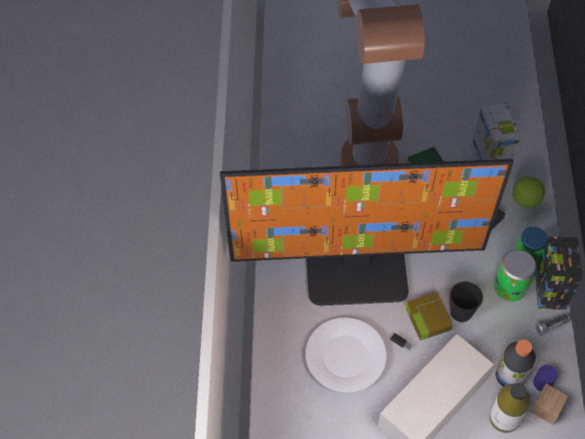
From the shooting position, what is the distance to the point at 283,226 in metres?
2.057

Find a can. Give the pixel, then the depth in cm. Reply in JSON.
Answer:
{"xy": [515, 275], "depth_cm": 211.3}

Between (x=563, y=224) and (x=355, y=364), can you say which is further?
(x=563, y=224)

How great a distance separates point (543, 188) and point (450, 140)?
0.867ft

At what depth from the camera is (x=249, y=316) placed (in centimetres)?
293.5

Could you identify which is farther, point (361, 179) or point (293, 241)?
point (293, 241)

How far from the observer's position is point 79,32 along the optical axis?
3.497m

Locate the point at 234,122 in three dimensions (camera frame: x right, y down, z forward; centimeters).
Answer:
(-14.3, -23.9, 247.5)

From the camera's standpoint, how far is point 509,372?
6.680 feet

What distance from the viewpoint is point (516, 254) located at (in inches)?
84.19

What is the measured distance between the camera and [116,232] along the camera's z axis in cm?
308.3

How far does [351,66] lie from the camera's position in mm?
2545

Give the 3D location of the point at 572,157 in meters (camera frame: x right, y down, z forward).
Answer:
(0.885, -0.195, 3.179)

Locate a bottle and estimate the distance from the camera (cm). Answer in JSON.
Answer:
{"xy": [509, 407], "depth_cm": 195.5}

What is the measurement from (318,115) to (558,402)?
35.25 inches

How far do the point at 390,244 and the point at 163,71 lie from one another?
4.991 ft

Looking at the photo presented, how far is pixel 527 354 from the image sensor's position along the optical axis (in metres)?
1.986

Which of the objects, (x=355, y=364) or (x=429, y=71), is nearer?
(x=355, y=364)

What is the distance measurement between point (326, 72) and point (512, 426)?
1.003 meters
